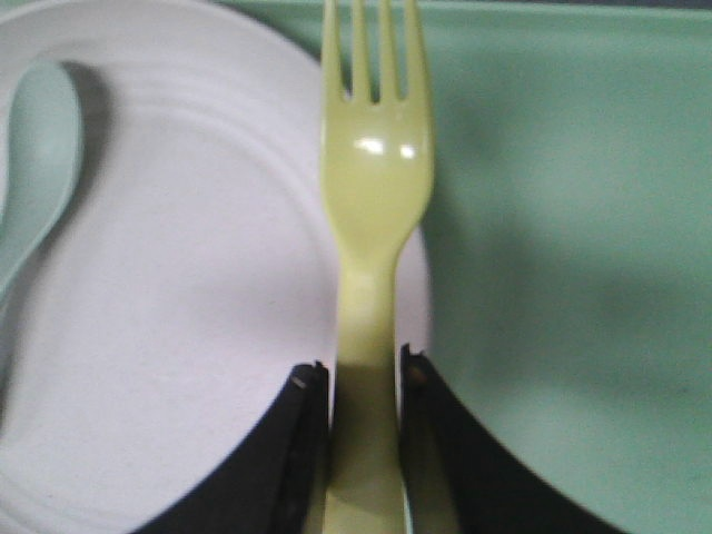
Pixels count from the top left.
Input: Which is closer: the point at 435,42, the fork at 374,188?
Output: The fork at 374,188.
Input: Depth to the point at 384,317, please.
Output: About 11.5 centimeters.
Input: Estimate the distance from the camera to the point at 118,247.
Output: About 22.1 centimeters.
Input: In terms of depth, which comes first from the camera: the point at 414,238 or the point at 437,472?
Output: The point at 437,472.
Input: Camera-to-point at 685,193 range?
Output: About 20.9 centimeters.
